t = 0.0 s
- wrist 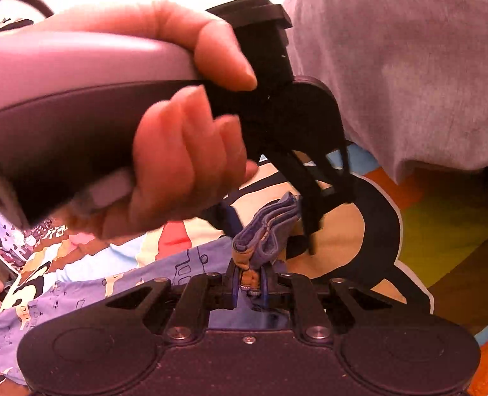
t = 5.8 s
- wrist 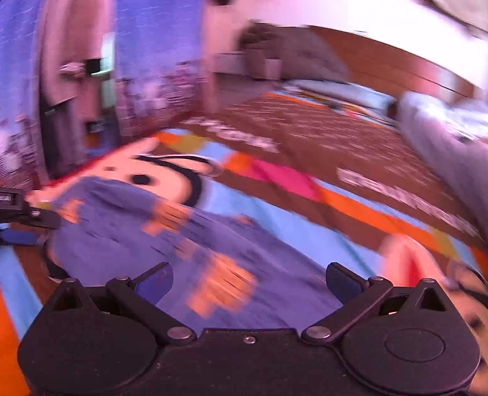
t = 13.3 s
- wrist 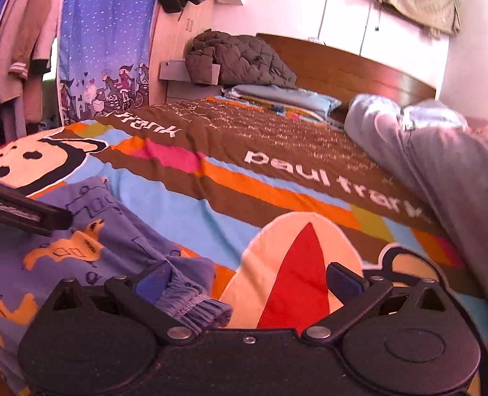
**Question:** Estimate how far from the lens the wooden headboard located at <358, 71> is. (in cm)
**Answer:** Somewhere near 142.3cm.

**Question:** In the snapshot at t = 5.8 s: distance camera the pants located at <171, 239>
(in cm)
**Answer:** The depth is 27.3cm.

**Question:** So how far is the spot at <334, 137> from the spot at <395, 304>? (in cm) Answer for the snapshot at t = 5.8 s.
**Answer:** The distance is about 75.3cm.

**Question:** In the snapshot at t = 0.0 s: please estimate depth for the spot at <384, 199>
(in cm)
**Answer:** 22.3cm.

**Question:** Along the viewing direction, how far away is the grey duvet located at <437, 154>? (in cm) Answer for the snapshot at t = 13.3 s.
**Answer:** Its depth is about 38.3cm.

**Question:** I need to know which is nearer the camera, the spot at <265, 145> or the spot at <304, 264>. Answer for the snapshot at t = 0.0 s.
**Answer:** Going with the spot at <265, 145>.

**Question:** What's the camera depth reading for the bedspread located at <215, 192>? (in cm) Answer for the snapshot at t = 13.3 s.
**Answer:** Depth: 32.2cm.

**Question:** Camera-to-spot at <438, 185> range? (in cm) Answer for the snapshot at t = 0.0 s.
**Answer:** Approximately 20.1cm.

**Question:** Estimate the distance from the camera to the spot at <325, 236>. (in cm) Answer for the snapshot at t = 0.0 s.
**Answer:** About 21.8cm.

